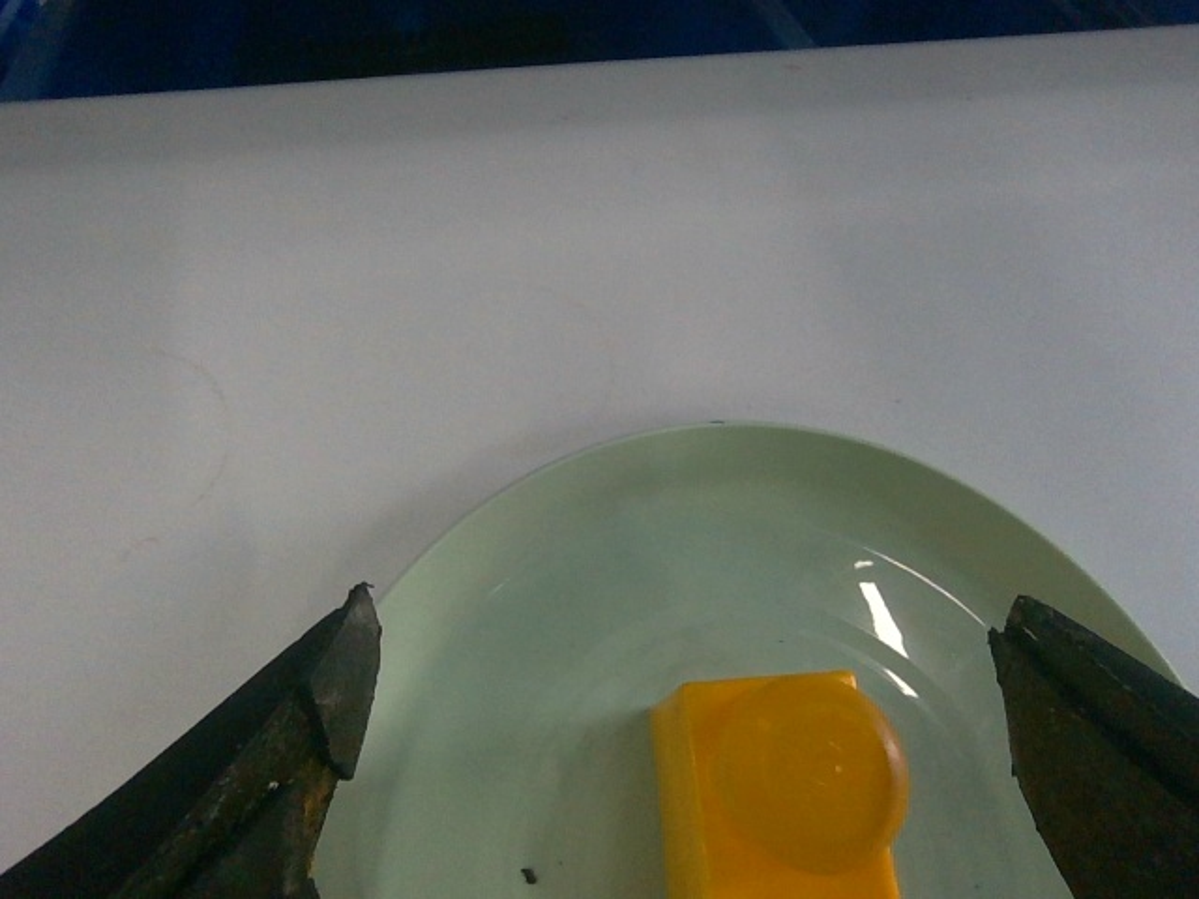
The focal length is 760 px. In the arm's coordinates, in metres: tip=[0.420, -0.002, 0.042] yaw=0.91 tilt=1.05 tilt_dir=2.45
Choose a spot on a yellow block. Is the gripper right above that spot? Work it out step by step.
Yellow block: at (780, 787)
Going straight down, the gripper lands at: (646, 724)
Offset right in the image: about 0.015 m
Offset up in the image: about -0.018 m
Image right, in the arm's axes = (cos(yaw), sin(yaw)) = (cos(0.91), sin(0.91)) = (0.614, 0.790)
Image up, in the arm's axes = (-sin(yaw), cos(yaw)) = (-0.790, 0.614)
Move = offset right * image right + offset up * image up = 0.015 * (0.614, 0.790) + (-0.018) * (-0.790, 0.614) = (0.023, 0.001) m
New position = tip + move = (0.420, -0.002) + (0.023, 0.001) = (0.443, -0.001) m
Distance to move = sqrt(0.023^2 + 0.001^2) = 0.023 m
Lined up (within 0.02 m)? 0.023 >= 0.02, so no
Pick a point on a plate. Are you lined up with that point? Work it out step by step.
Plate: at (544, 602)
Going straight down, the gripper lands at: (646, 724)
Offset right in the image: about -0.021 m
Offset up in the image: about 0.027 m
Image right, in the arm's axes = (cos(yaw), sin(yaw)) = (cos(0.91), sin(0.91)) = (0.614, 0.790)
Image up, in the arm's axes = (-sin(yaw), cos(yaw)) = (-0.790, 0.614)
Move = offset right * image right + offset up * image up = -0.021 * (0.614, 0.790) + 0.027 * (-0.790, 0.614) = (-0.034, 0.000) m
New position = tip + move = (0.420, -0.002) + (-0.034, 0.000) = (0.386, -0.002) m
Distance to move = sqrt((-0.034)^2 + 0.000^2) = 0.034 m
Lined up (within 0.02 m)? 0.034 >= 0.02, so no
